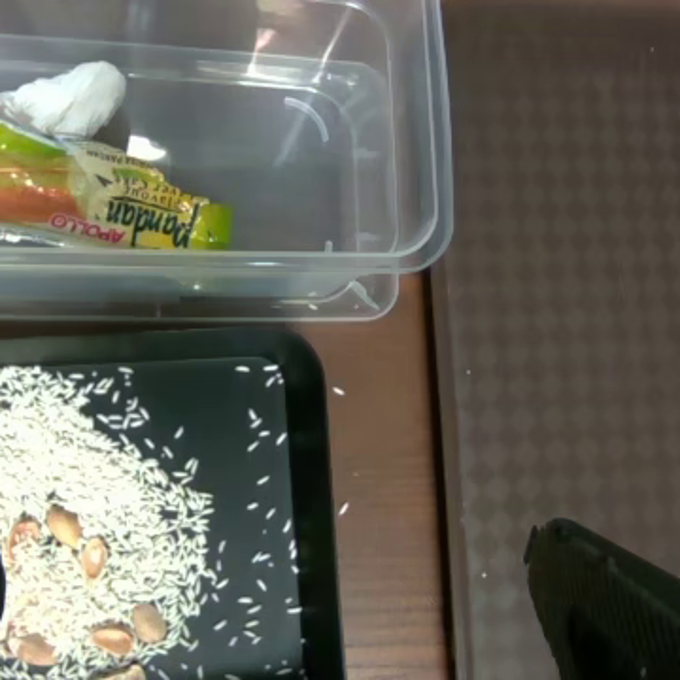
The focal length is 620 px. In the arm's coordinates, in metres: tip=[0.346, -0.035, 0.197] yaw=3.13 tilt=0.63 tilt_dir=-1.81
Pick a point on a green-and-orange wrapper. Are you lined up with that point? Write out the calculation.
Green-and-orange wrapper: at (59, 189)
Where the gripper would land if it went straight down: (186, 476)
Offset right in the image ≈ -0.061 m
Offset up in the image ≈ 0.126 m
Image right, in the arm's axes = (cos(yaw), sin(yaw)) = (cos(3.13), sin(3.13)) = (-1.000, 0.012)
Image up, in the arm's axes = (-sin(yaw), cos(yaw)) = (-0.012, -1.000)
Move = offset right · image right + offset up · image up = -0.061 · (-1.000, 0.012) + 0.126 · (-0.012, -1.000) = (0.059, -0.127) m
New position = tip + move = (0.346, -0.035) + (0.059, -0.127) = (0.405, -0.162) m
Distance to move = √(0.059² + (-0.127)²) = 0.140 m
Lined up (within 0.02 m)? 0.140 ≥ 0.02, so no
